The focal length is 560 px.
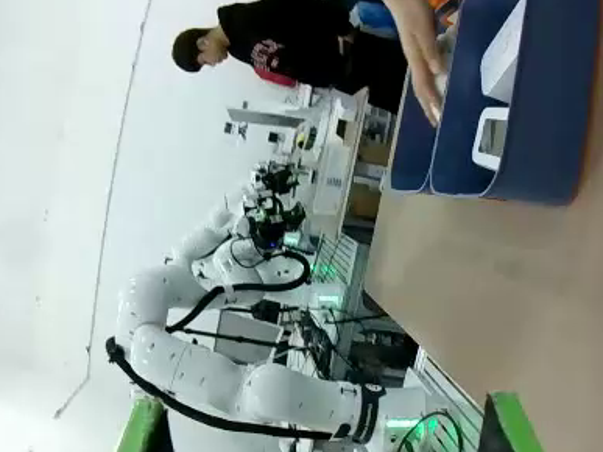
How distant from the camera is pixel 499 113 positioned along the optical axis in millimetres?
612

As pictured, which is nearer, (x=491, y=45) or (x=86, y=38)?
(x=491, y=45)

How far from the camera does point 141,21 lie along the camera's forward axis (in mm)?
4228

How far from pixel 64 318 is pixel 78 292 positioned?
278 millimetres

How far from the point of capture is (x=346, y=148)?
226.3 centimetres

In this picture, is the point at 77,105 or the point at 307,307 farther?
the point at 77,105

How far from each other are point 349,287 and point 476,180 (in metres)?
1.663

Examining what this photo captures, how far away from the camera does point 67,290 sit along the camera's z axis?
14.641 ft

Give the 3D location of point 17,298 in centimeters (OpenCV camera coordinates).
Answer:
(-243.6, 59.7, 440.1)

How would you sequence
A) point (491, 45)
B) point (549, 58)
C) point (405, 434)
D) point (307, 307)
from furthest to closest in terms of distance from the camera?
point (307, 307), point (405, 434), point (491, 45), point (549, 58)

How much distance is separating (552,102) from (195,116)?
13.579ft

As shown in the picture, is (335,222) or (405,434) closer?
(405,434)

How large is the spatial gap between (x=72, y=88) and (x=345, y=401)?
394.0cm

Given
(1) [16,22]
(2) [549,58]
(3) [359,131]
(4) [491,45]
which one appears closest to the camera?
(2) [549,58]

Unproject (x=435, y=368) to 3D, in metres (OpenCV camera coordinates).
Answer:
(0.289, 0.305, 1.166)

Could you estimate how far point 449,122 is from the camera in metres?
0.681

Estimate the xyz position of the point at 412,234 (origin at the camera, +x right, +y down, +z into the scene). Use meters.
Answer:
(0.210, 0.015, 1.057)

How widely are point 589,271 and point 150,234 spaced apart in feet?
14.106

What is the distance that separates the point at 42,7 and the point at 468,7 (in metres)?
4.385

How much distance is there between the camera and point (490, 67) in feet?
2.122

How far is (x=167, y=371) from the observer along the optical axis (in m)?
1.090

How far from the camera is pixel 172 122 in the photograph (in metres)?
4.397

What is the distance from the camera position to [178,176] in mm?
4466
